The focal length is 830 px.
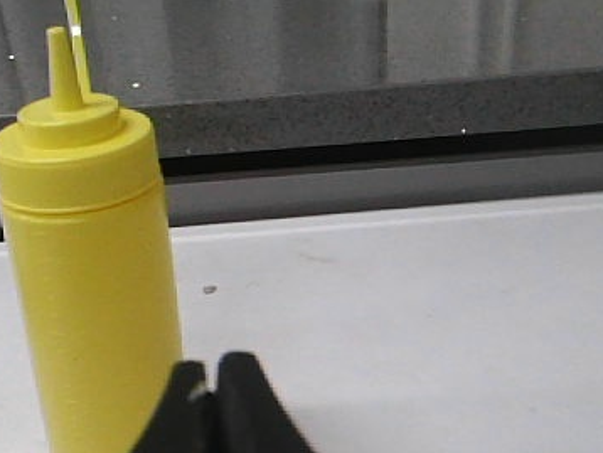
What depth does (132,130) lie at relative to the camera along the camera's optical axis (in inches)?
11.82

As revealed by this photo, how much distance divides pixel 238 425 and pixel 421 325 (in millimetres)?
390

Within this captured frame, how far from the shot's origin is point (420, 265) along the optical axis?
0.533 meters

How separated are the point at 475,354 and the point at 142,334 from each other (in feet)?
0.666

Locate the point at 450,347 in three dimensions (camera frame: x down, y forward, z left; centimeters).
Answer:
(6.4, 45.4, -7.8)

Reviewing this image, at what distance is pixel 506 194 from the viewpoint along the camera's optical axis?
62.1cm

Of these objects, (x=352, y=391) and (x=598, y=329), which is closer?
(x=352, y=391)

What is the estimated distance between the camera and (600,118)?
1.959 feet

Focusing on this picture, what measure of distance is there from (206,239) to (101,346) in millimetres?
268

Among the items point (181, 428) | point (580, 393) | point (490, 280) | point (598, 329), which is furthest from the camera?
point (490, 280)

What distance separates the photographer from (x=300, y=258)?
0.545 m

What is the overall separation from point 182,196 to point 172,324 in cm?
28.0

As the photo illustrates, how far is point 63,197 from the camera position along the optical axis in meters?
0.282

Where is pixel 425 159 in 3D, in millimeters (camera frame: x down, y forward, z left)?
(-49, 612, -89)

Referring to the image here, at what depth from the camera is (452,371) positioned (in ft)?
1.429

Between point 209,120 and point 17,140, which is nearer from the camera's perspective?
point 17,140

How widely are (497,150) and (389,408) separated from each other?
269mm

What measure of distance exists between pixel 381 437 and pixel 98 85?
1.152 feet

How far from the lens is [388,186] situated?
2.009 feet

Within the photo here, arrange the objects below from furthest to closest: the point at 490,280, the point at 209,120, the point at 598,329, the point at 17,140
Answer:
the point at 209,120, the point at 490,280, the point at 598,329, the point at 17,140

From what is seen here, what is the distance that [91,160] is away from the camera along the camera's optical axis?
282mm

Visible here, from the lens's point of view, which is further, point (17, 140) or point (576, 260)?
point (576, 260)

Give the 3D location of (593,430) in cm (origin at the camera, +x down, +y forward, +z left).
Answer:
(9.1, 39.5, -12.9)
